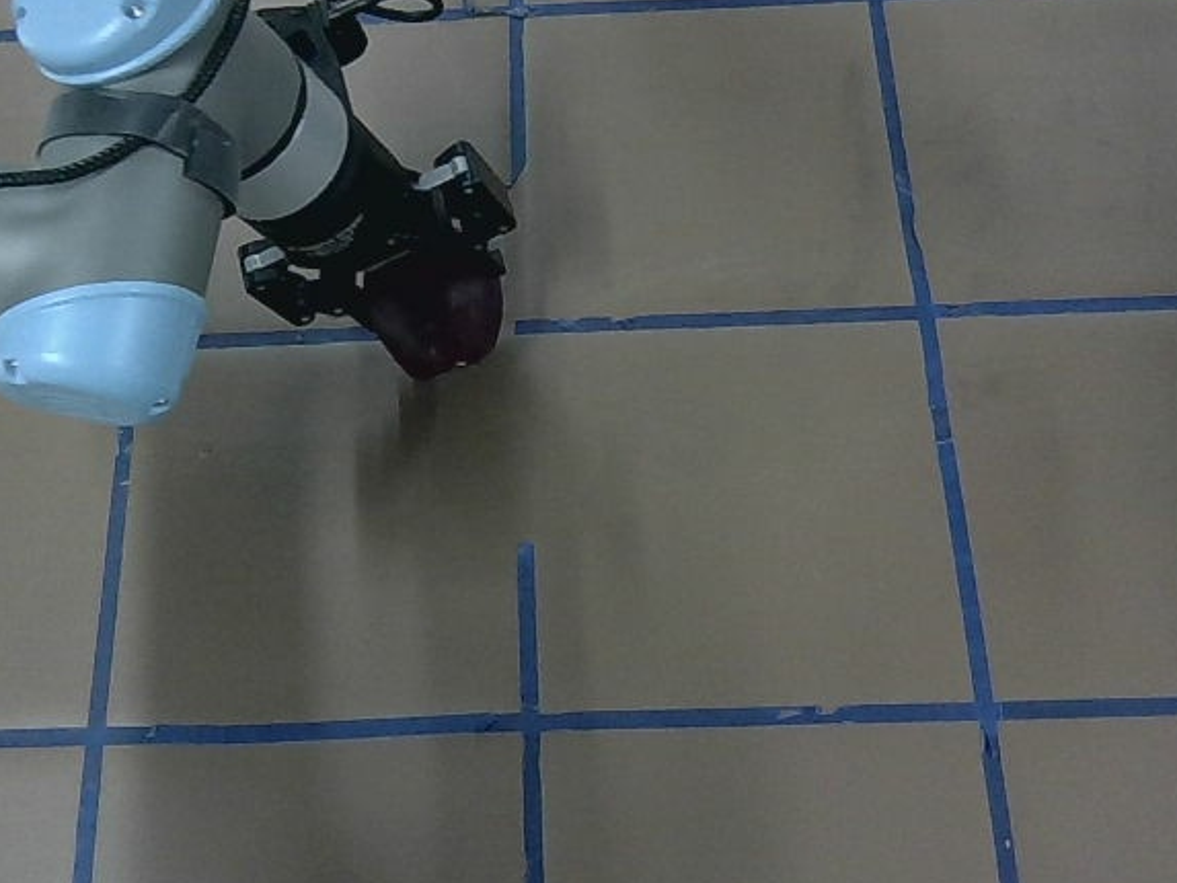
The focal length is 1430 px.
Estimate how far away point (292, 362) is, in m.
0.882
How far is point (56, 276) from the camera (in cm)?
53.4
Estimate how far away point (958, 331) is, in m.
0.868
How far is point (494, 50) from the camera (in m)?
0.972
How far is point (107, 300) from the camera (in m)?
0.531
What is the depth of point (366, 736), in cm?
78.8
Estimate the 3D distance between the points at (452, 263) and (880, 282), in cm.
27.4
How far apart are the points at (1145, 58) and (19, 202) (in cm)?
73.7
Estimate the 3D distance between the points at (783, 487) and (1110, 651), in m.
0.194
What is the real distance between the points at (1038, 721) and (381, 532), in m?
0.375
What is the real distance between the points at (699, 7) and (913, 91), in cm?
15.4
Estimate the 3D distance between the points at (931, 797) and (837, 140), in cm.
40.9
